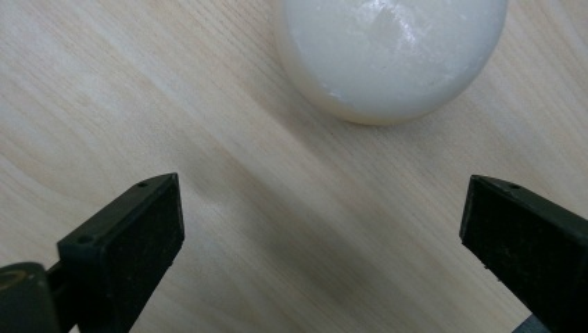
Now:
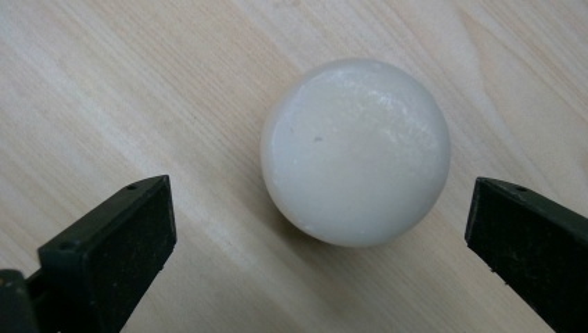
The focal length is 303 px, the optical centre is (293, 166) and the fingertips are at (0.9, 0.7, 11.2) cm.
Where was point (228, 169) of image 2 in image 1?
[233, 57]
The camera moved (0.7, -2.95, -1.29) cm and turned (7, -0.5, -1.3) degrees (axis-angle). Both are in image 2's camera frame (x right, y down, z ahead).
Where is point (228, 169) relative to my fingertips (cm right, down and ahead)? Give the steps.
Same point in image 1: (233, 57)
Lens distortion: small
With the camera's turn undone = (233, 57) rotated by (-7, 0.5, 1.3) degrees = (240, 96)
Disparity in y = 96 - 169 = -73 px
Pixels from centre = 96 - 166 = -70 px
Depth = (focal length * move down - pixels from centre * move ahead) / disparity = (303 * (-2.95) - (-70) * (-1.29)) / (-73) = (-893.85 - 90.3) / (-73) = -984.15 / (-73) = 13.5 cm
Right of the camera = (x - centre x) * depth / focal length = (228 - 293) * 13.5 / 303 = -2.9 cm
Down from the camera = (y - centre y) * depth / focal length = (169 - 166) * 13.5 / 303 = 0.1 cm
From the fingertips = (right, down, depth) - fingertips = (-2.9, 0.1, 13.5) - (0.9, 0.7, 11.2) = (-3.8, -0.6, 2.3) cm
Is that point where the fingertips would close? no
